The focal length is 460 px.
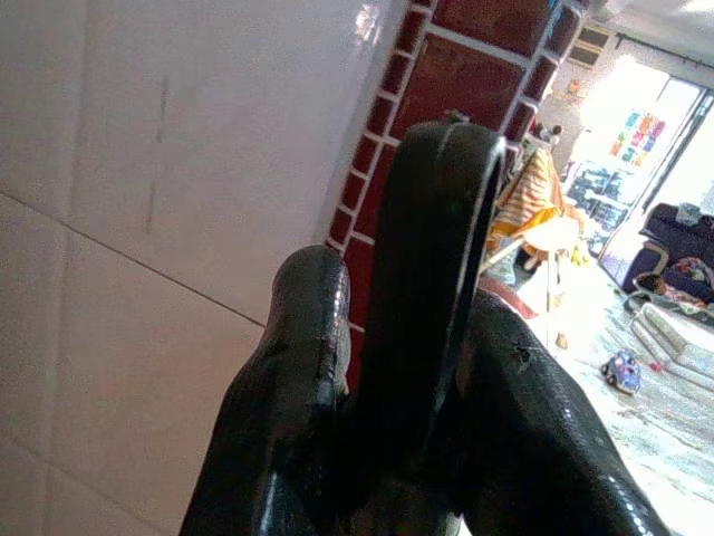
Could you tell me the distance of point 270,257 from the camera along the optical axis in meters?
0.248

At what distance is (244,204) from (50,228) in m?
0.152

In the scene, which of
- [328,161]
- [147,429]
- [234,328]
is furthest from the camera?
[147,429]

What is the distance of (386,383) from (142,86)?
0.795ft

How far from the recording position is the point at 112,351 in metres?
0.316

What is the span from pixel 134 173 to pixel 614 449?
0.270m

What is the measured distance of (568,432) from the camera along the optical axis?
0.190ft

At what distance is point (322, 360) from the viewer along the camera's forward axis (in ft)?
0.210

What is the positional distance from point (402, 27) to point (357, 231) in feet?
0.295

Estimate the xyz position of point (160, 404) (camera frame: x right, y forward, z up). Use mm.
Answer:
(-142, 318, -98)

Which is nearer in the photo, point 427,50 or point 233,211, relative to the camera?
point 427,50

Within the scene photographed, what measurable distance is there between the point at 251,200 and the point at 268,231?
0.061 ft

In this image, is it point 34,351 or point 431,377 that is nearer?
point 431,377

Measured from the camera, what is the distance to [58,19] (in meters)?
0.244

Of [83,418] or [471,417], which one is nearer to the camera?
[471,417]

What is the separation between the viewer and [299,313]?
73mm

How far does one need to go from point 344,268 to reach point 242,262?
0.176m

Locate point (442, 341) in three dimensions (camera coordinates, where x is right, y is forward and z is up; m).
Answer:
(0.011, 0.060, -0.010)

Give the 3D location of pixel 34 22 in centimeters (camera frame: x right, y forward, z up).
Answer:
(-18.1, 25.0, 13.5)

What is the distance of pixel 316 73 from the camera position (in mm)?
206

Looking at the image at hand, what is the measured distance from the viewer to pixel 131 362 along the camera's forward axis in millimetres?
314

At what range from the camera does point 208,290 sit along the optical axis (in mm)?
271

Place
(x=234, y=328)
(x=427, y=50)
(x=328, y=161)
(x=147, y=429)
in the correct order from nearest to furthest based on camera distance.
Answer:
(x=427, y=50), (x=328, y=161), (x=234, y=328), (x=147, y=429)
